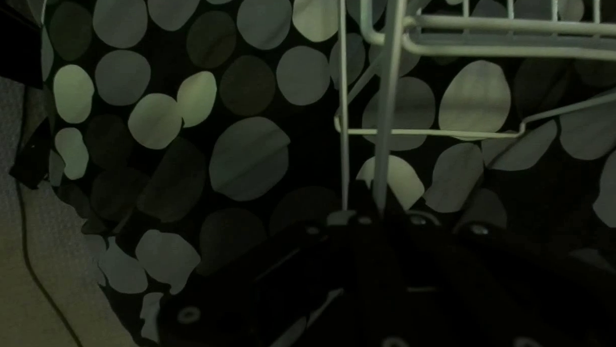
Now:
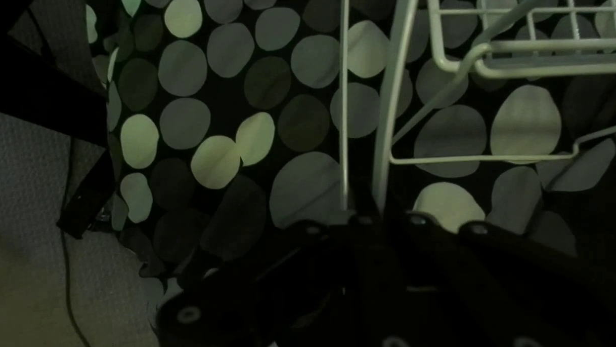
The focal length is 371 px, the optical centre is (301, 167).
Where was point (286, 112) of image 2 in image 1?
[229, 73]
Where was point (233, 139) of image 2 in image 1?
[174, 98]
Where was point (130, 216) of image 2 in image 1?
[66, 172]
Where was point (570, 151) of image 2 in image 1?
[516, 130]
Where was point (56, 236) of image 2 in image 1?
[11, 185]
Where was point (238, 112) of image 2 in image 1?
[180, 70]
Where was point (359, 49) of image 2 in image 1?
[311, 10]
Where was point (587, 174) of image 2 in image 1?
[527, 154]
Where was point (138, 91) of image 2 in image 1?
[71, 39]
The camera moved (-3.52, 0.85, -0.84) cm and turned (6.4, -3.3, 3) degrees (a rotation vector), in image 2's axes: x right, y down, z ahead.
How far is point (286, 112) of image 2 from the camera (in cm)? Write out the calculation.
In image 1: (229, 73)
Lens distortion: small
Corrected for the turn = (229, 73) rotated by (-6.4, 3.3, -3) degrees = (249, 120)
Parallax in x = 249 - 286 = -37 px
Pixels from centre = 249 - 301 = -52 px
Depth = (focal length × move right - pixels from centre × move ahead) / parallax = (371 × (-3.52) - (-52) × (-0.84)) / (-37) = (-1305.92 - 43.68) / (-37) = -1349.6 / (-37) = 36.5 cm
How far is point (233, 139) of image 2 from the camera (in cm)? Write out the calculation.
In image 1: (174, 98)
Lens distortion: small
Corrected for the turn = (174, 98) rotated by (-6.4, 3.3, -3) degrees = (197, 147)
Parallax in x = 197 - 233 = -36 px
Pixels from centre = 197 - 301 = -104 px
Depth = (focal length × move right - pixels from centre × move ahead) / parallax = (371 × (-3.52) - (-104) × (-0.84)) / (-36) = (-1305.92 - 87.36) / (-36) = -1393.28 / (-36) = 38.7 cm
